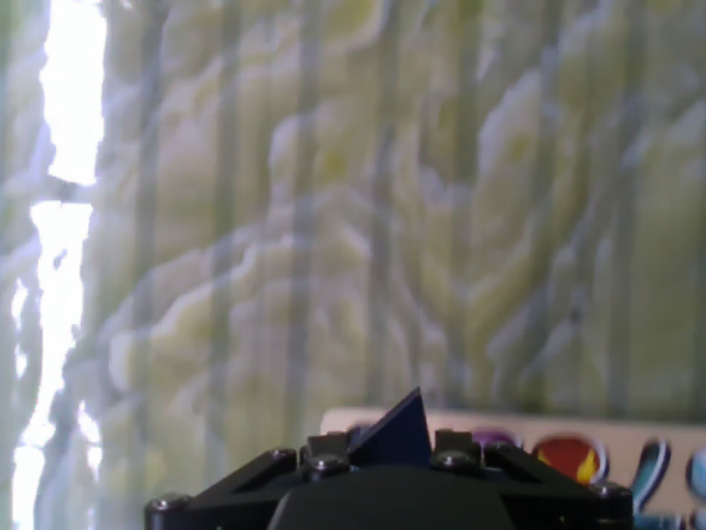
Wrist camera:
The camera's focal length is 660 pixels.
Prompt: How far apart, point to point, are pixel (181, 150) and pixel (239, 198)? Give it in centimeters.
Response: approx. 3.7 cm

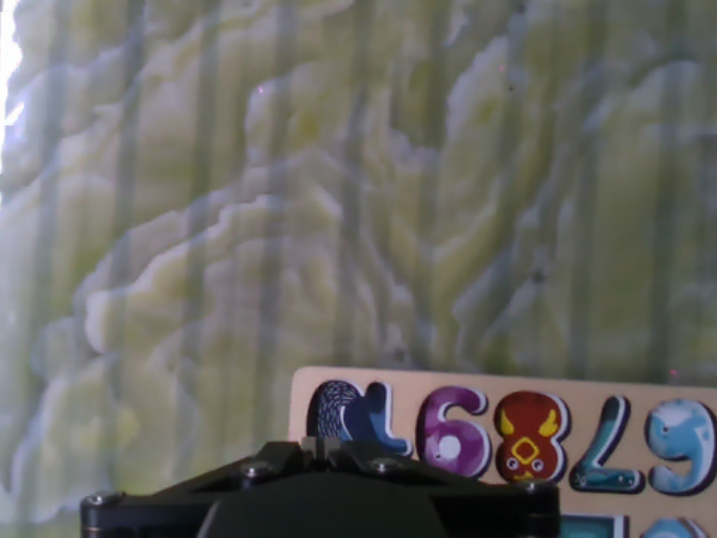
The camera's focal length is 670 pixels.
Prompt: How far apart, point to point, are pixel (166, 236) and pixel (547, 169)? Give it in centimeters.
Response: approx. 20.0 cm

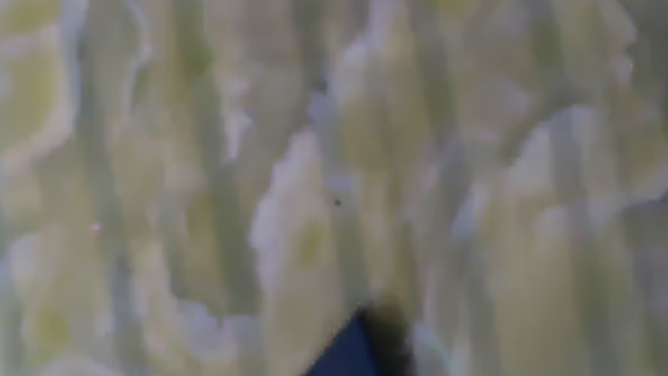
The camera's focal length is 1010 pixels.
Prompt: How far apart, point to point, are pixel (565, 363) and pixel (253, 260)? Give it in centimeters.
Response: approx. 11.4 cm

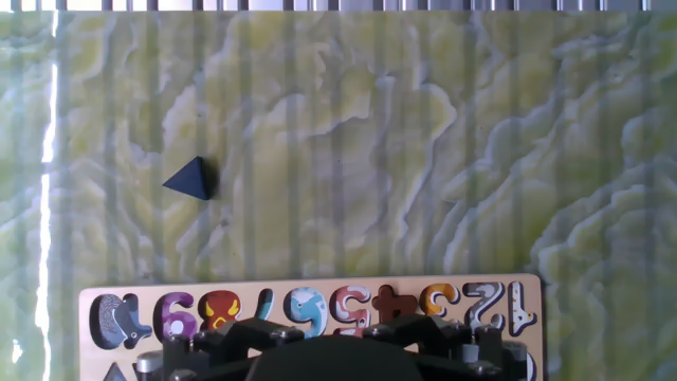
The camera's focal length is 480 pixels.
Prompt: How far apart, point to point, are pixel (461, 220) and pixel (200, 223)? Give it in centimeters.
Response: approx. 23.3 cm

